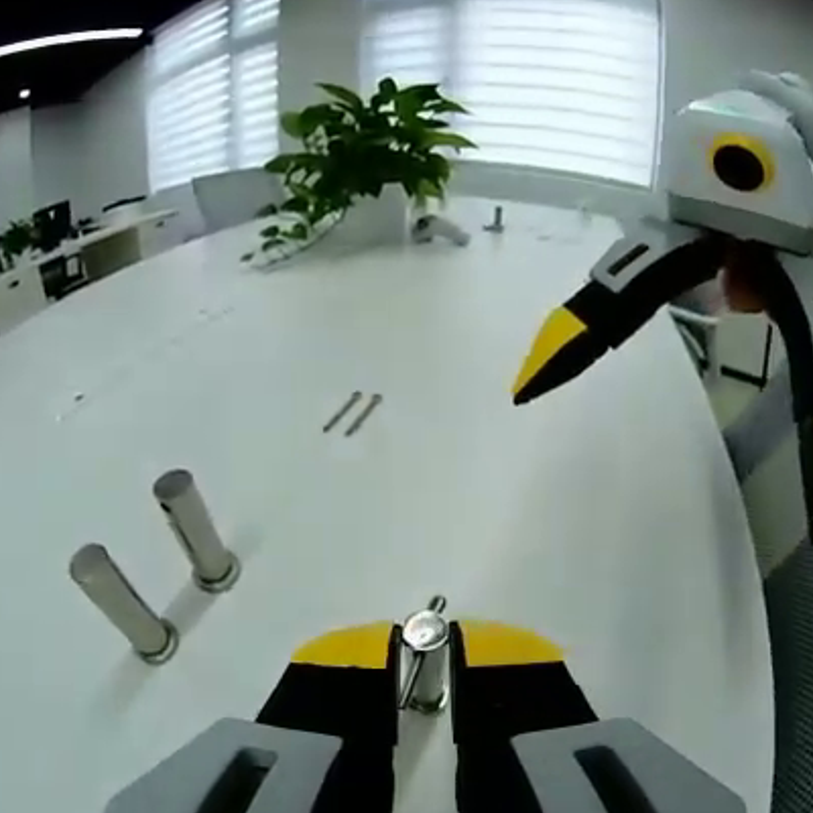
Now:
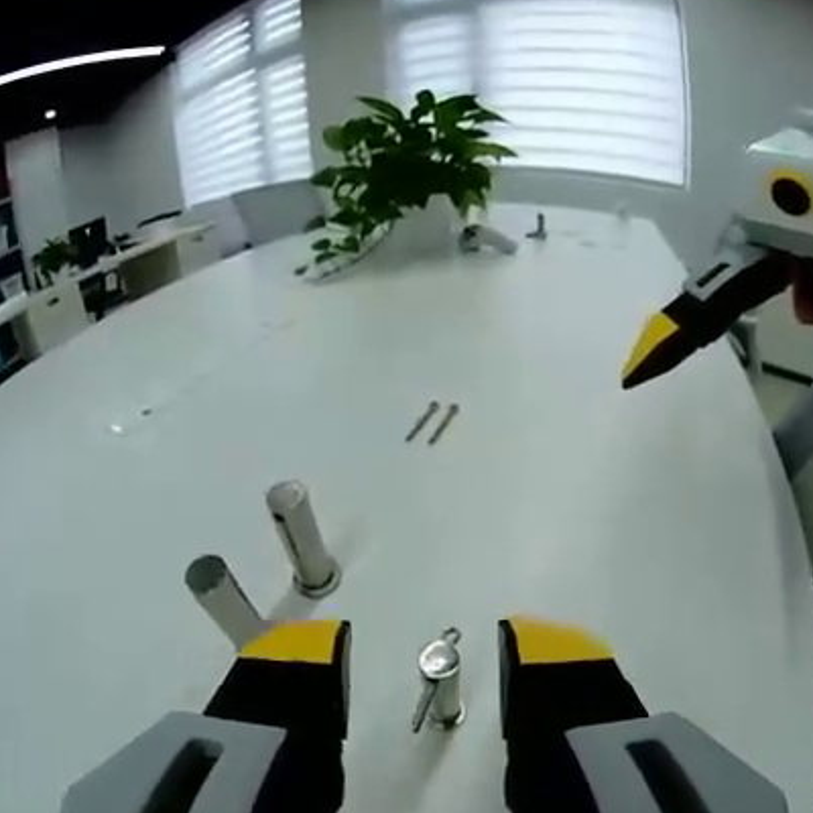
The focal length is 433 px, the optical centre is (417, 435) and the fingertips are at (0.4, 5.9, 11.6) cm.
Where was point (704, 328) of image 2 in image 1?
[617, 326]
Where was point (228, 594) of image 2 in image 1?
[113, 586]
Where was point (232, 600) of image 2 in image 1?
[119, 593]
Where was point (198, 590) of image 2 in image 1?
[81, 581]
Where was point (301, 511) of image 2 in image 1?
[190, 501]
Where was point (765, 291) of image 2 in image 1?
[692, 279]
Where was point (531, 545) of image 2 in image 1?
[446, 543]
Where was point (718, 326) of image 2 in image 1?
[633, 323]
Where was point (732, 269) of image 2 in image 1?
[654, 252]
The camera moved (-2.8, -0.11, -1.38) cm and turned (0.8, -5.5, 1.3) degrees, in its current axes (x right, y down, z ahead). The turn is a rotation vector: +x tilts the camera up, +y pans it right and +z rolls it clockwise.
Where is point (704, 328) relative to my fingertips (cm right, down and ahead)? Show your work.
In image 1: (617, 326)
Lens distortion: too large to triangulate
Depth ~ 19.8 cm
Right of the camera ~ 16.0 cm
Down from the camera ~ -6.0 cm
From the fingertips = (right, down, depth) - fingertips = (16.0, -6.0, 19.8) - (0.4, 5.9, 11.6) = (15.6, -11.9, 8.2) cm
Between the fingers? no
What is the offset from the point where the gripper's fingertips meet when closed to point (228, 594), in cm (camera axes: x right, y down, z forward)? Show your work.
In image 1: (113, 586)
Lens distortion: too large to triangulate
Depth ~ 15.5 cm
Right of the camera ~ -7.7 cm
Down from the camera ~ 6.4 cm
From the fingertips = (right, down, depth) - fingertips = (-7.7, 6.4, 15.5) - (0.4, 5.9, 11.6) = (-8.1, 0.5, 3.9) cm
Between the fingers? no
